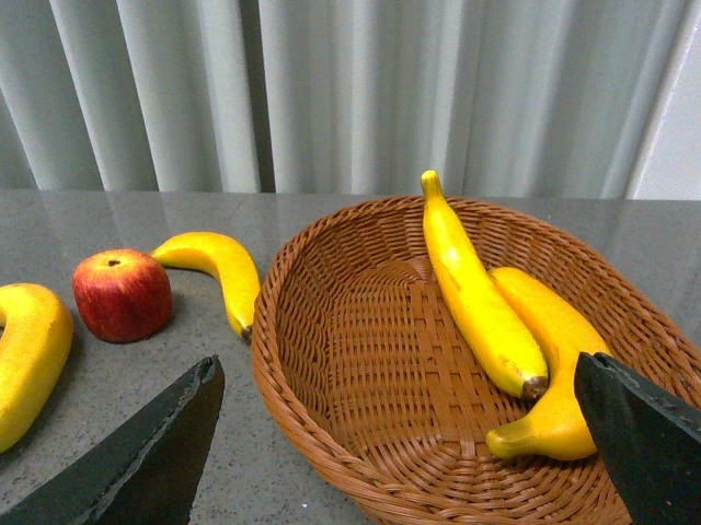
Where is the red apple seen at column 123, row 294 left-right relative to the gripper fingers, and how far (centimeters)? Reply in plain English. Compared with the fingertips, the red apple seen at column 123, row 294 sits off to the side by 17.9 centimeters left.
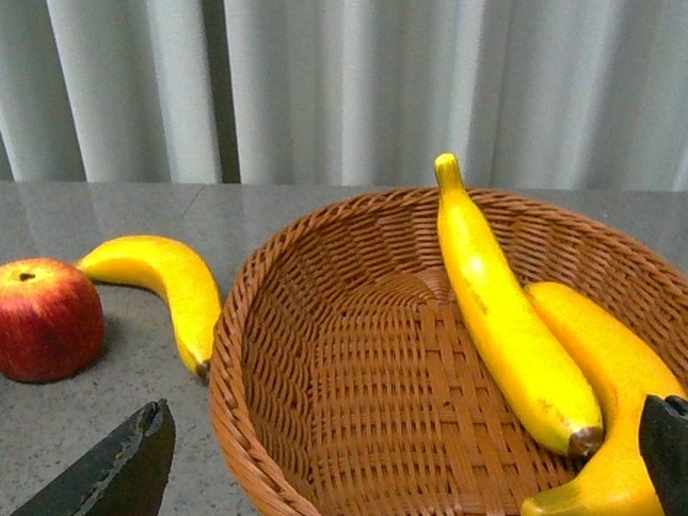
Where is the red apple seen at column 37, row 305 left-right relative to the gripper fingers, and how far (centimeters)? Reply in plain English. Compared with the fingertips, the red apple seen at column 37, row 305 sits off to the side by 18.1 centimeters left.
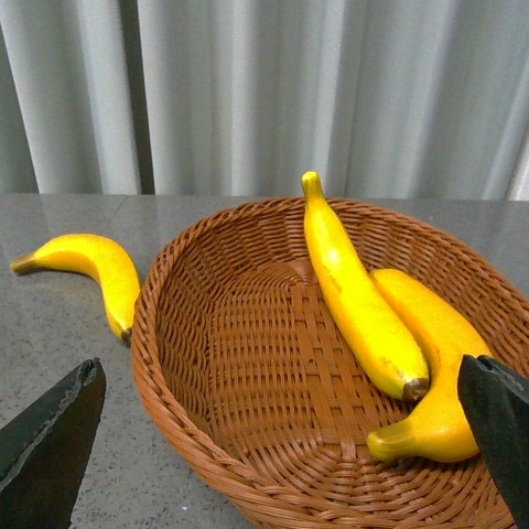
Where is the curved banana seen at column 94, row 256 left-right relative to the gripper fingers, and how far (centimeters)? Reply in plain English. Compared with the fingertips, the curved banana seen at column 94, row 256 sits off to the side by 13.8 centimeters left.
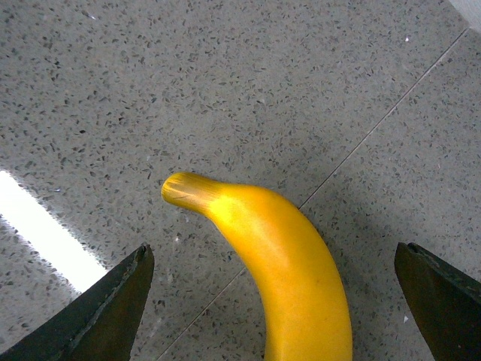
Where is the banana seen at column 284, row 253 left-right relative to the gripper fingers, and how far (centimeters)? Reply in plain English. Compared with the fingertips, the banana seen at column 284, row 253 sits off to the side by 1.1 centimeters right.
